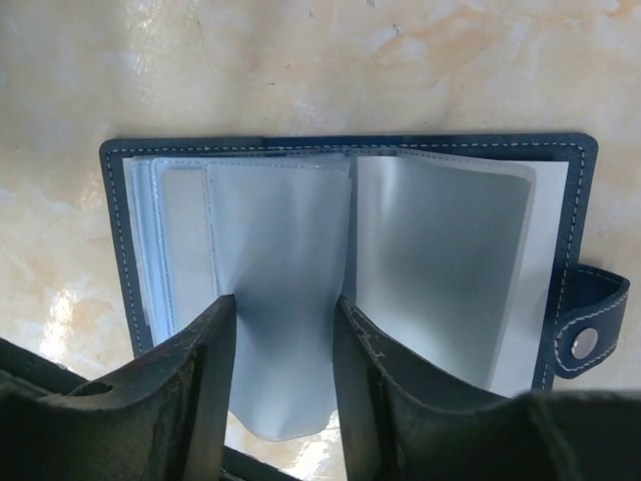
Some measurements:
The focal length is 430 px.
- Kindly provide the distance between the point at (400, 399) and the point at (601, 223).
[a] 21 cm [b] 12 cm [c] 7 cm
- b
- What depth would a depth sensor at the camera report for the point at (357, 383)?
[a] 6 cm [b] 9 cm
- b
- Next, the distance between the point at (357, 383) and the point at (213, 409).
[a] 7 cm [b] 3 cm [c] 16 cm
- b
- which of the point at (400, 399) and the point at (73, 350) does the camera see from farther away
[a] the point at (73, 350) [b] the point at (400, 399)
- a
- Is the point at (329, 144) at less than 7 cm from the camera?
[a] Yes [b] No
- b
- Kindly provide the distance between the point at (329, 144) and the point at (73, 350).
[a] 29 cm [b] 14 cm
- b
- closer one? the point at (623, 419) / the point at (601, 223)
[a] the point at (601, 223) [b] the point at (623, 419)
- b
